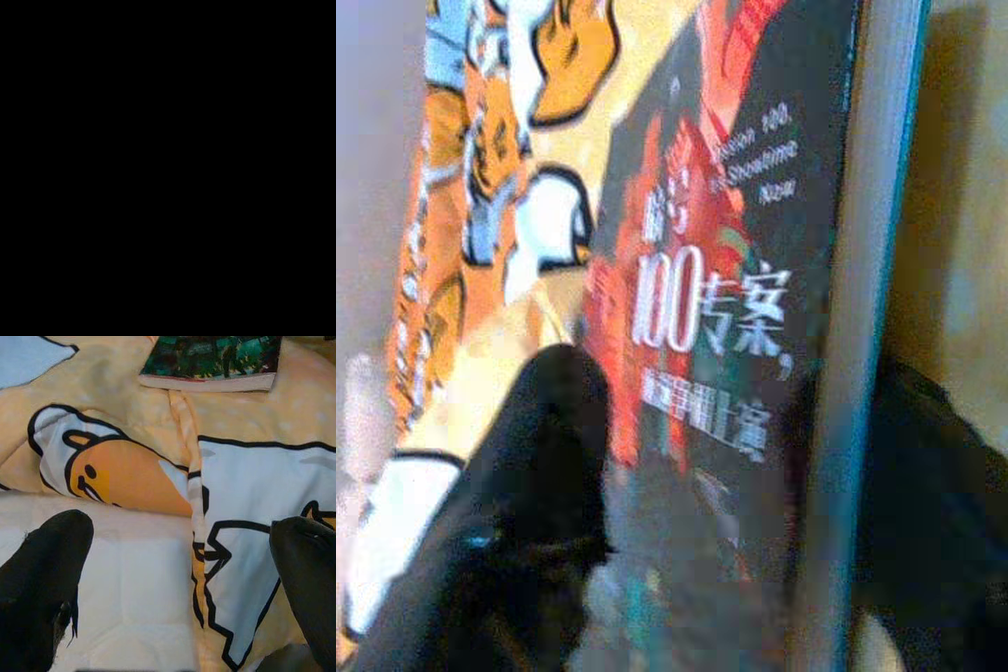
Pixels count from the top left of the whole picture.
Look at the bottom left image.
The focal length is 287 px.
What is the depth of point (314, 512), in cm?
23.6
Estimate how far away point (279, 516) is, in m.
0.224
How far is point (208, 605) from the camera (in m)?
0.225
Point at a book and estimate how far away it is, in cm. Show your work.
Position in the image: (213, 361)
Endpoints: (145, 363), (277, 363)
Size in the image = 277 - 145 = 132 px
True size ≈ 13.8 cm
Depth = focal length · true size / size in the image = 287 · 13.8 / 132 = 30.0 cm
